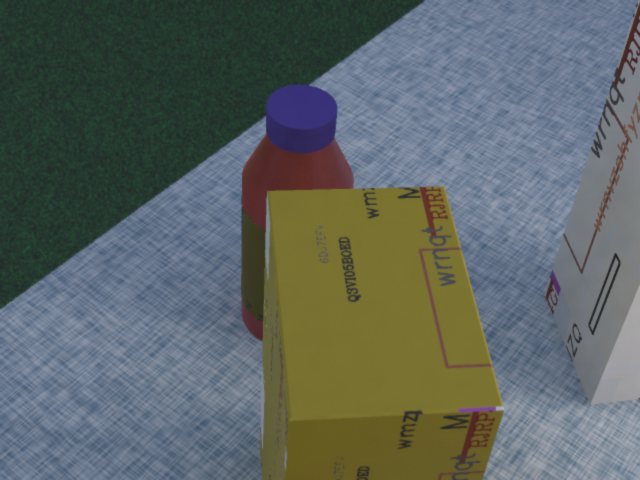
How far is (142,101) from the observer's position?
2.03 metres

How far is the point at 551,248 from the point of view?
0.58 m

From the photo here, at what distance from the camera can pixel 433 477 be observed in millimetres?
327

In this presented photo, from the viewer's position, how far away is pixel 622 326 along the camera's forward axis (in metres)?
0.46

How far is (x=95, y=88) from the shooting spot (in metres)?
2.05

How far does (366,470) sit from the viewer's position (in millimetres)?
320

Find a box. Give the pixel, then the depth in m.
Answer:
(372, 341), 0.318 m

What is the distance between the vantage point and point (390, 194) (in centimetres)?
36.4

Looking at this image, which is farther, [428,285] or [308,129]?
[308,129]

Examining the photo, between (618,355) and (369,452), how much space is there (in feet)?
0.67

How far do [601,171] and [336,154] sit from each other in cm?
12.0

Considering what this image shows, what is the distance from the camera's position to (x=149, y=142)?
1946 millimetres

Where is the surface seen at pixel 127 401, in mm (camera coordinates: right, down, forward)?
(-90, 76, 490)

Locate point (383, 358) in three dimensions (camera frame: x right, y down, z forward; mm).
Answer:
(19, 36, 314)

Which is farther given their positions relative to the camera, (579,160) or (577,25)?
(577,25)

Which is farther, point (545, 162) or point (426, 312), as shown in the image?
point (545, 162)

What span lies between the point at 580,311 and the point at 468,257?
8.1cm

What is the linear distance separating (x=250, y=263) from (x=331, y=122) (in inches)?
3.44
